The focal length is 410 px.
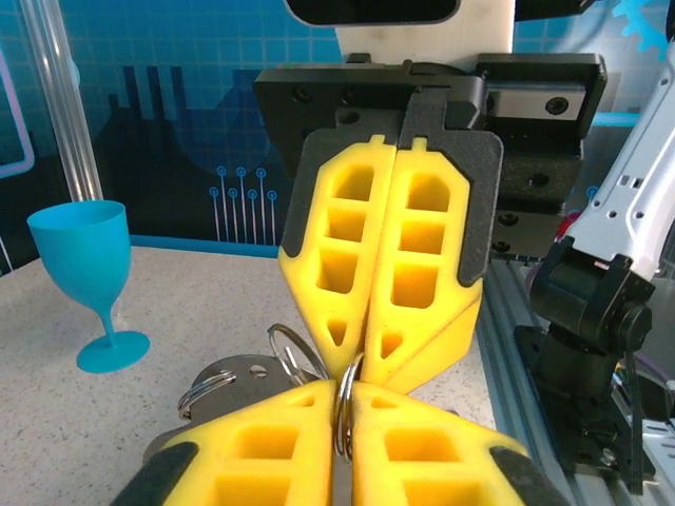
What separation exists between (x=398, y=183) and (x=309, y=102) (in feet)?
0.149

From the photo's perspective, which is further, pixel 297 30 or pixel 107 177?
pixel 107 177

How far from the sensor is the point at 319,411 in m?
0.075

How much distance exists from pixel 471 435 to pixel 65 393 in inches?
18.06

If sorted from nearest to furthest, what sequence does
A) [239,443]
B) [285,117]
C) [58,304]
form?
[239,443]
[285,117]
[58,304]

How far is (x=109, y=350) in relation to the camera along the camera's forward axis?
1.509 feet

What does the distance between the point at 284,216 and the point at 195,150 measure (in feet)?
0.634

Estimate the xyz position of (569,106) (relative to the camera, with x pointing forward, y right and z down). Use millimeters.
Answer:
(117, 66, -42)

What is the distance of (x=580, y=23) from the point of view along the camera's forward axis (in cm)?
55.6

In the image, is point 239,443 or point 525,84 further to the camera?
point 525,84

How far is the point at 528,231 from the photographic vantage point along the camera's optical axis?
0.144 metres

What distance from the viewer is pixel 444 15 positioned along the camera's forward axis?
0.104 m

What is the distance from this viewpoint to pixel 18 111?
0.650 metres

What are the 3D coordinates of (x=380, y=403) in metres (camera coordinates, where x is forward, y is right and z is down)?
(0.079, 0.008, 0.029)

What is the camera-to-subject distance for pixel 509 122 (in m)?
0.126

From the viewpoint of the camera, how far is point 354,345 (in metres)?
0.096

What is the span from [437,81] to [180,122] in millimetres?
684
